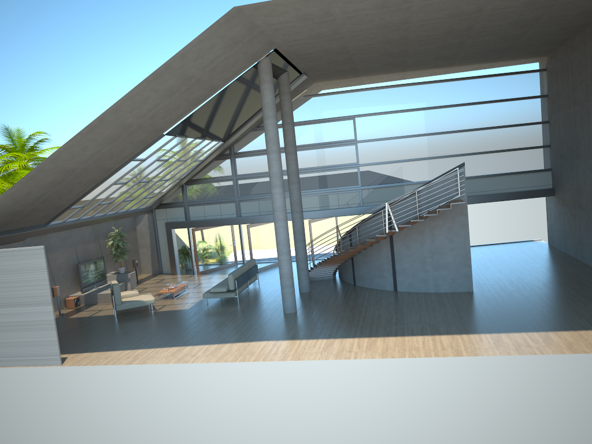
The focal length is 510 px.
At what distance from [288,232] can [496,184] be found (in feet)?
32.0

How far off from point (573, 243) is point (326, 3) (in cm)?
1252

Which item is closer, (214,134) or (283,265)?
(283,265)

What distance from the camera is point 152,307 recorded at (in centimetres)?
1639

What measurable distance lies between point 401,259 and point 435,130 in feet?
21.8

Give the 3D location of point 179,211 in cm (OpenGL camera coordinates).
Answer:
(-496, 43, -2181)

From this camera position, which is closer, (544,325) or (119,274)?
(544,325)

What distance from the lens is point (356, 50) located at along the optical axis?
48.1ft

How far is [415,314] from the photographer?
12869 millimetres

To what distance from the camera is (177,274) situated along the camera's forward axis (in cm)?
2193

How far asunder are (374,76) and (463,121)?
12.4 feet

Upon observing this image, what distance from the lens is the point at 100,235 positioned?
65.9ft

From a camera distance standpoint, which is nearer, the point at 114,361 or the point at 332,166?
the point at 114,361

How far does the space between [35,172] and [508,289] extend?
12.4 metres

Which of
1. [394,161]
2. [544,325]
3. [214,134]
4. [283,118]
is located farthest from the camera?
[394,161]

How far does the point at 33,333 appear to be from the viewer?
1172cm

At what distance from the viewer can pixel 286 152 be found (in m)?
16.0

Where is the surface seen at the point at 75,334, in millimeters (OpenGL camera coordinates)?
(-6098, -3109, -14176)

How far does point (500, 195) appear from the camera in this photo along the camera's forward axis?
1928cm

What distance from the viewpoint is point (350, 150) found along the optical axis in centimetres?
1967

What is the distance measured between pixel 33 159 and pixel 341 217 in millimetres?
22341

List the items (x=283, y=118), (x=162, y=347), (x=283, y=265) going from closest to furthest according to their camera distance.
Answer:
(x=162, y=347)
(x=283, y=265)
(x=283, y=118)

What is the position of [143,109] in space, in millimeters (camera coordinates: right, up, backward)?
(-3531, 2597, -11840)
